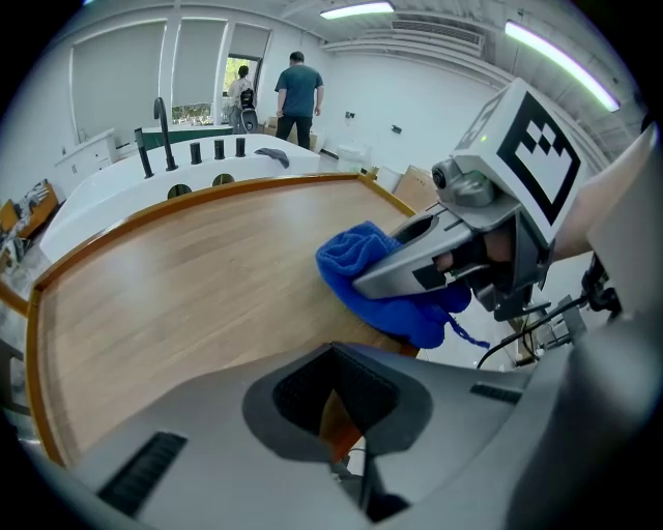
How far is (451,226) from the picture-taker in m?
0.087

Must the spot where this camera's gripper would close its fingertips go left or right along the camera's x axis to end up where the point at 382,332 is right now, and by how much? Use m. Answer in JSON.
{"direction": "right", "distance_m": 0.043}

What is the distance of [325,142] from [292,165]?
3.552 metres

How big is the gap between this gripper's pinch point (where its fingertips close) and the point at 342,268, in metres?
0.055

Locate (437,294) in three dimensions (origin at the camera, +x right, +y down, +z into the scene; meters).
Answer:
(0.091, 0.024, 0.118)

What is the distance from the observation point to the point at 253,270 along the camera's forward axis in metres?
0.141

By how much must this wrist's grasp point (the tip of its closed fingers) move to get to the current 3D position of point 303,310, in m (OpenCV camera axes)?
(-0.033, -0.015, 0.025)

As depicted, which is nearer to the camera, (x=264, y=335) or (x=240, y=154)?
(x=264, y=335)

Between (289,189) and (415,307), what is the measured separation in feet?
0.810

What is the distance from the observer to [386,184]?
221.9cm

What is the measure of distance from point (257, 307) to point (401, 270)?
0.116 meters

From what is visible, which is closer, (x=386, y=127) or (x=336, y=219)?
(x=336, y=219)

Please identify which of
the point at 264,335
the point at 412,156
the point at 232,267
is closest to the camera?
the point at 264,335

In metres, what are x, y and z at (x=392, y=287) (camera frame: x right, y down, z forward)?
(0.046, 0.015, 0.113)

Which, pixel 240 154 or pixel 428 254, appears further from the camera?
pixel 240 154

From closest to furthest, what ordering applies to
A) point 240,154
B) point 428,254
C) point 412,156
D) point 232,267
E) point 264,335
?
1. point 428,254
2. point 264,335
3. point 232,267
4. point 240,154
5. point 412,156

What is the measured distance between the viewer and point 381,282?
0.115 m

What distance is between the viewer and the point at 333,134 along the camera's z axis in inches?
121.47

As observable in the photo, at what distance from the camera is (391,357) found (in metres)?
0.078

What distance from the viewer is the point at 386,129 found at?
7.791 feet

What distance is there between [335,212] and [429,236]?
6.67 inches

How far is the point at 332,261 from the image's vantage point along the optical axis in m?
0.131

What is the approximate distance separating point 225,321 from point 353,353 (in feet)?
0.328

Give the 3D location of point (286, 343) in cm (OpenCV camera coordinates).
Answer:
(-3.5, 6.0, 11.4)

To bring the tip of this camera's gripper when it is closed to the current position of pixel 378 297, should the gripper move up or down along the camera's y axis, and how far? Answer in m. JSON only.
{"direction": "up", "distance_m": 0.028}

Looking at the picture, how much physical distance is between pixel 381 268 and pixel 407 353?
0.333 ft

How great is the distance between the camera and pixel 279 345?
0.111 meters
